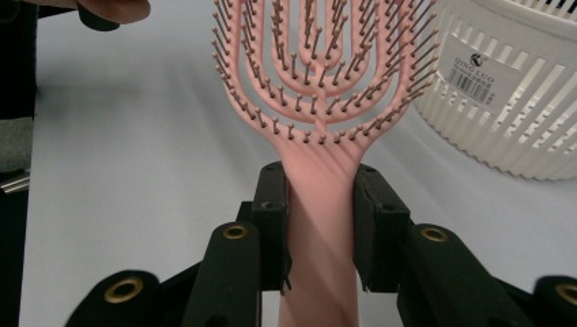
Range to the surface at [434, 172] in cm? Reply in plain English. -> In this image, the depth of the surface at [434, 172] is roughly 20.4 centimetres.
Please determine whether the surface at [411, 124] is closer to the camera than the surface at [339, 198]. -> No.
Say how far the surface at [414, 210] is from the surface at [463, 61]. Answer in cm. Reply in plain English. -> Measured in 3D, the distance from the surface at [414, 210] to the surface at [463, 61] is 9.4 centimetres.
